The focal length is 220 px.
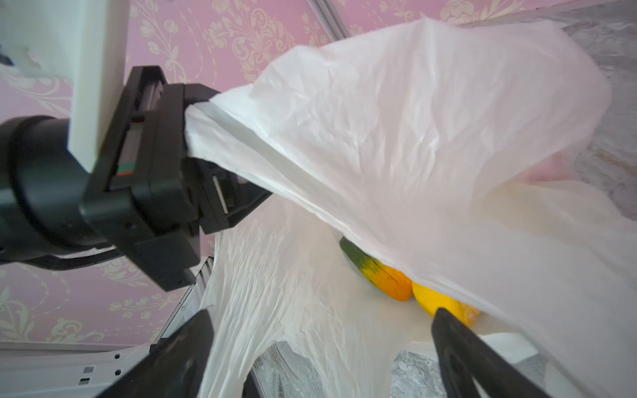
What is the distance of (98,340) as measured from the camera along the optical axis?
552mm

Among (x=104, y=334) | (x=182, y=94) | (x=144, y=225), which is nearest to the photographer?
(x=144, y=225)

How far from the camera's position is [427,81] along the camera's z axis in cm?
10.8

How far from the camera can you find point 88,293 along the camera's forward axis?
51.1 centimetres

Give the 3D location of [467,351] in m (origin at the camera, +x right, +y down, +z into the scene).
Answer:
(0.047, 0.047, 0.072)

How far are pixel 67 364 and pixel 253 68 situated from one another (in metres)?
0.598

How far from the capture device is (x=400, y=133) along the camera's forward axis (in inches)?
4.46

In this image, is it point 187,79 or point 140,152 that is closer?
point 140,152

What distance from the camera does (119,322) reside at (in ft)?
1.862

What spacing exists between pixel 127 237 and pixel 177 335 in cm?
3.6

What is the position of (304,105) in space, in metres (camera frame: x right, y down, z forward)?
(-0.007, -0.035, 0.096)

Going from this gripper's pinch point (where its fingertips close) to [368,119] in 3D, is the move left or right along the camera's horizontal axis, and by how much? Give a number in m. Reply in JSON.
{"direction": "right", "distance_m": 0.024}

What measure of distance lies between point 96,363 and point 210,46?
566mm

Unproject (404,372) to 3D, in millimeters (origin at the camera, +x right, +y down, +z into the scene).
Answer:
(98, 195, 259)

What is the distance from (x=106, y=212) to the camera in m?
0.068

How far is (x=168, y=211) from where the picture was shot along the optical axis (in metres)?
0.079

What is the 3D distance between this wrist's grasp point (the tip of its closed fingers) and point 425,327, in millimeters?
230

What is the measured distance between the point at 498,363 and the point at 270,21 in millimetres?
704

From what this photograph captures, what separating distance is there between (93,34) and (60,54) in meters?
0.023

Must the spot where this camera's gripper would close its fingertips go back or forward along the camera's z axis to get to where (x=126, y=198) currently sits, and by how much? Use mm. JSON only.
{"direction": "back", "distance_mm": 24}

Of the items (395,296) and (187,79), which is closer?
(395,296)

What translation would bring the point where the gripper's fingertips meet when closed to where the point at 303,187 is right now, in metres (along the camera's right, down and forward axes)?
(-0.006, -0.053, 0.001)

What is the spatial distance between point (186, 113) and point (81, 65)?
0.111ft

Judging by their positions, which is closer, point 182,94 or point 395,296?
point 182,94

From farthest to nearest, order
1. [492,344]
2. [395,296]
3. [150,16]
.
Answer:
[150,16] > [395,296] > [492,344]

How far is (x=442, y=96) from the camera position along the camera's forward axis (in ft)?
0.361

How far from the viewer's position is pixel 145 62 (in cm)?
45.7
